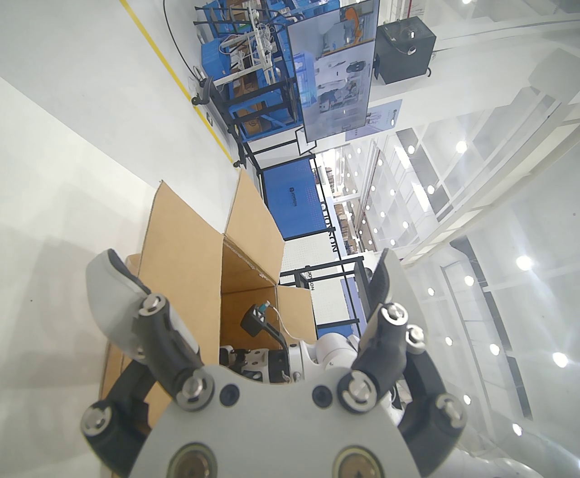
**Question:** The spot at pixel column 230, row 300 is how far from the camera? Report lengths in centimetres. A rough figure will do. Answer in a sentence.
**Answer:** The distance between the lens and the spot at pixel column 230, row 300 is 57 centimetres.

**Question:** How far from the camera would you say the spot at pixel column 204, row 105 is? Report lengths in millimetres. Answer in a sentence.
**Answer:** Looking through the camera, the spot at pixel column 204, row 105 is about 2327 millimetres away.

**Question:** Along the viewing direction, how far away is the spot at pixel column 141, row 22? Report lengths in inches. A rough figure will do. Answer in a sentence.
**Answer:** In camera coordinates, the spot at pixel column 141, row 22 has a depth of 59 inches.

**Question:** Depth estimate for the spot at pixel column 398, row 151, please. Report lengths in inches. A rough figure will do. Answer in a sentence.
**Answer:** The depth of the spot at pixel column 398, row 151 is 189 inches.

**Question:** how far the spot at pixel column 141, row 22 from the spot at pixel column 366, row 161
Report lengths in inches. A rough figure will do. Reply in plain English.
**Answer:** Straight-line distance, the spot at pixel column 141, row 22 to the spot at pixel column 366, row 161: 188 inches.

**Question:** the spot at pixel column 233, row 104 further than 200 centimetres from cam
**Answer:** yep

